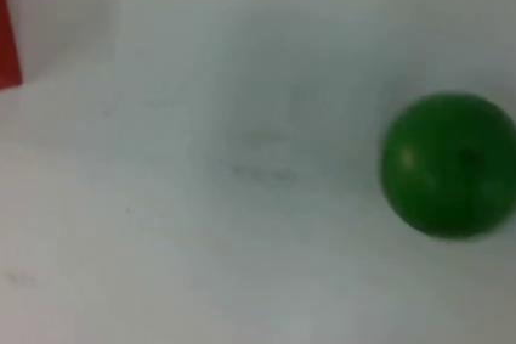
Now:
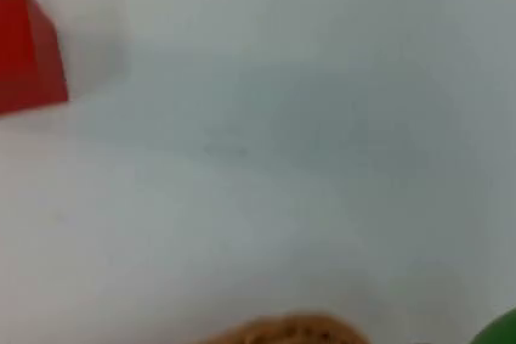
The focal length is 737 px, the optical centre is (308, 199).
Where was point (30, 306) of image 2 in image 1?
out of view
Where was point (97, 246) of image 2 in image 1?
[71, 316]
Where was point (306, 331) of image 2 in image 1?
out of view
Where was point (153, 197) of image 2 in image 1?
[155, 240]
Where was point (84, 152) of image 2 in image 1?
[47, 165]
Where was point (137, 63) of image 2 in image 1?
[127, 17]
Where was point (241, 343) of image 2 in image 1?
out of view
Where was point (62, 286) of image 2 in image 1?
out of view
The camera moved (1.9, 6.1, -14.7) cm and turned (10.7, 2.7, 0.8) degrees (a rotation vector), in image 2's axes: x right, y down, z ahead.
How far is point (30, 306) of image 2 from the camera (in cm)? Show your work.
In image 1: out of view, so can't triangulate
Depth by eye ≈ 37.1 cm
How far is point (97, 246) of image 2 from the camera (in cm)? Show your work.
In image 1: (71, 316)
Lens distortion: small
With the camera's turn undone = (71, 316) rotated by (-10.7, -2.7, -0.8) degrees = (22, 470)
Parallax in y = 470 - 246 = 224 px
Pixels from centre = 470 - 199 = 271 px
Depth = (focal length · move down - pixels from centre · move ahead) / parallax = (737 · 6.1 - 271 · (-14.7)) / 224 = (4495.7 - (-3983.7)) / 224 = 8479.4 / 224 = 37.9 cm
